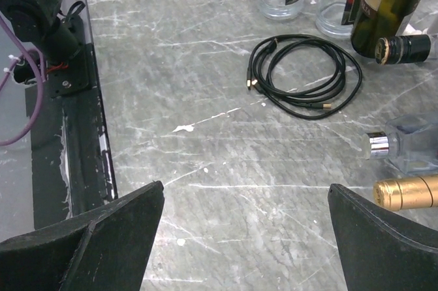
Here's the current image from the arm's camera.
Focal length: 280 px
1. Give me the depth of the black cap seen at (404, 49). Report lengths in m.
0.293 m
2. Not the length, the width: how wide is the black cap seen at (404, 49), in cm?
2.8 cm
